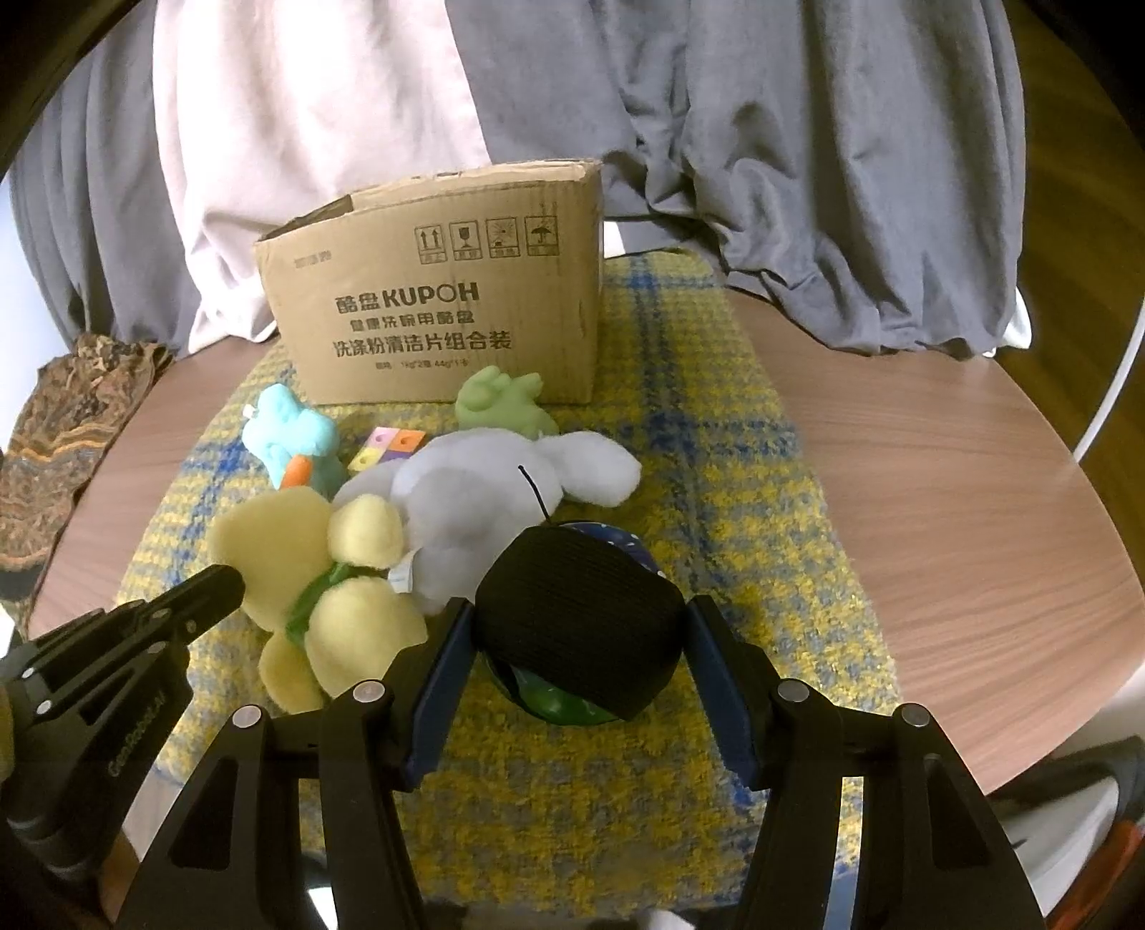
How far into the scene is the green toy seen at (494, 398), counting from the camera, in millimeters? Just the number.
236
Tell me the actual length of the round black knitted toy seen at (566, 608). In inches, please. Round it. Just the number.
2
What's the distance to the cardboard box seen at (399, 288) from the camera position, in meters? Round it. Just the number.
0.23
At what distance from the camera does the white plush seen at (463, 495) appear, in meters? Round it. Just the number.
0.16
